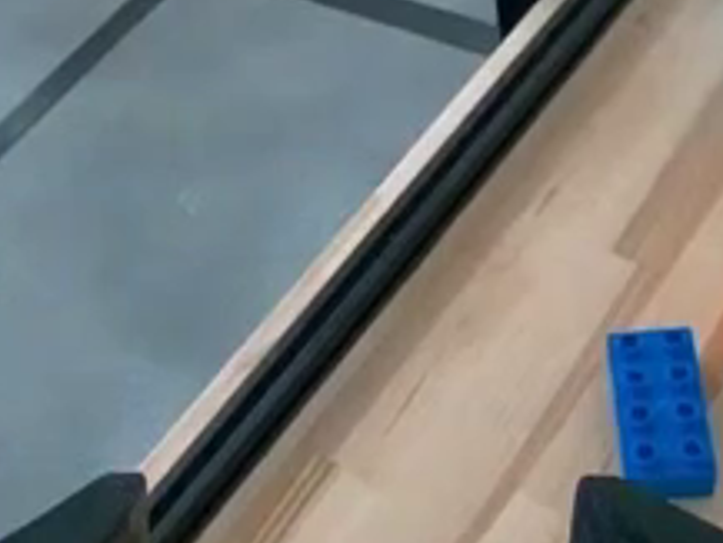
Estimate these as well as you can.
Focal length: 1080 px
The spot at pixel (148, 284) and the spot at pixel (591, 208): distance, in m?
1.31
Estimate the distance from the camera to the spot at pixel (321, 38). Use m.
1.98
Please report the distance between the lens and the spot at pixel (591, 208). Use m.
0.49
